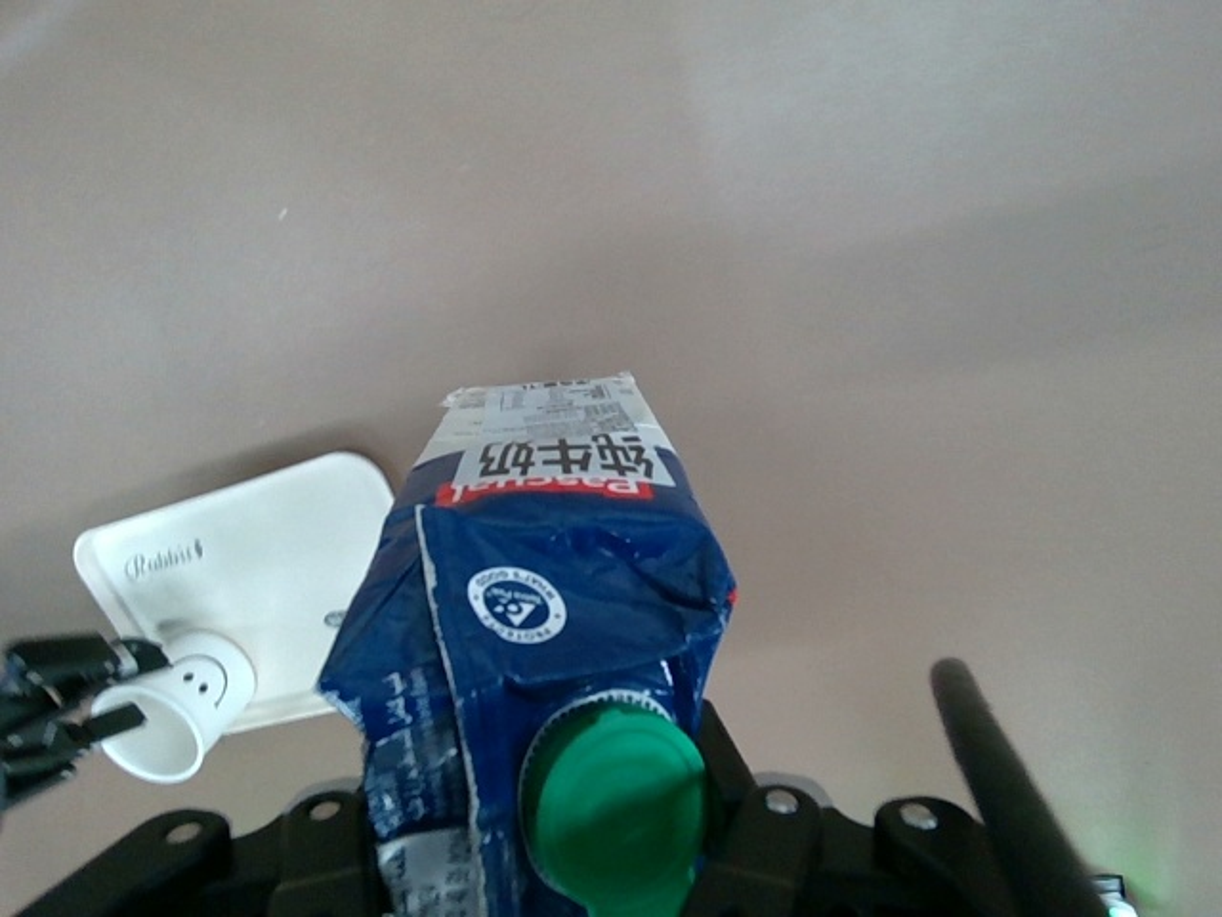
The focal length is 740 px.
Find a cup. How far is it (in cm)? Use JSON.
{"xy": [188, 702], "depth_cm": 58.3}
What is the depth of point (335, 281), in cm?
52.2
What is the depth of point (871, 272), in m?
0.473
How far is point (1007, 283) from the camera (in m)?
0.464
